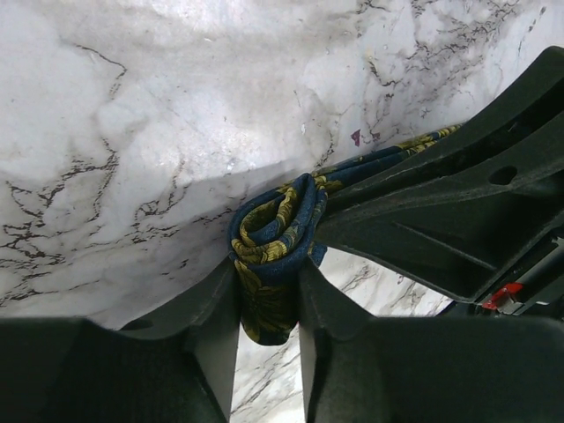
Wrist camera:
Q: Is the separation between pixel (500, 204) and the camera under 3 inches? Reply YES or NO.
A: NO
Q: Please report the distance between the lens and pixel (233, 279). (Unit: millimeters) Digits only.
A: 118
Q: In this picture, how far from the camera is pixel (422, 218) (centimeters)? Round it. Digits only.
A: 15
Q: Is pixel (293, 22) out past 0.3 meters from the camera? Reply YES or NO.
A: NO
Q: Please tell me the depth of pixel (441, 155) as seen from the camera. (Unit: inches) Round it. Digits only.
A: 6
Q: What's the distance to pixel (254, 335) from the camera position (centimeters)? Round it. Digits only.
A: 14
